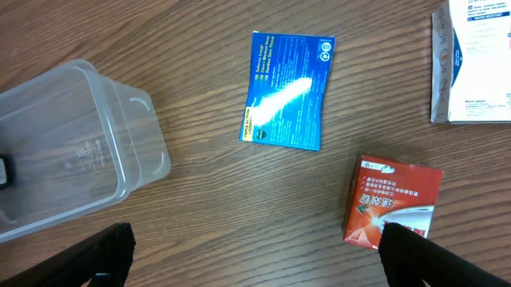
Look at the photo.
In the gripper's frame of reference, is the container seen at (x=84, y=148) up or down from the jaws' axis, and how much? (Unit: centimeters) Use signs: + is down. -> +8.0
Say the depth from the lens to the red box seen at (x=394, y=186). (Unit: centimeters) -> 23.6
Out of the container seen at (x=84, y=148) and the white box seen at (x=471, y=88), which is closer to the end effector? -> white box
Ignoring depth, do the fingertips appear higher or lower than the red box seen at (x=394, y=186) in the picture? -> lower
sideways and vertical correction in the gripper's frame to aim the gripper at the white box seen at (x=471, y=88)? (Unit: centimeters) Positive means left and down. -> -18.3, -2.3
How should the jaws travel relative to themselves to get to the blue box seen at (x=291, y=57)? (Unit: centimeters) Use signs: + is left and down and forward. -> -3.7, -4.2, +19.3
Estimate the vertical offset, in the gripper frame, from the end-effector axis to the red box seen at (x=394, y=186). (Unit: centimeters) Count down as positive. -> +6.3
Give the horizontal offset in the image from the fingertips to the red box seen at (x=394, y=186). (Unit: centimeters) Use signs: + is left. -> -12.9
